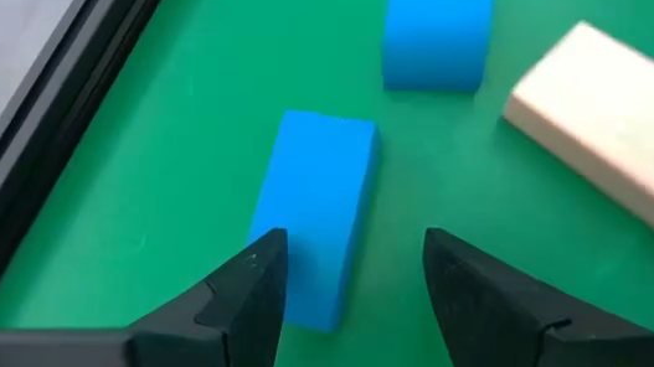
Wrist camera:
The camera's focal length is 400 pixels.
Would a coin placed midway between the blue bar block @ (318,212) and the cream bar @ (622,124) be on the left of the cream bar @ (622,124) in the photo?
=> Yes
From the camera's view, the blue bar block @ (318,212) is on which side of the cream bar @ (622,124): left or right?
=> Left
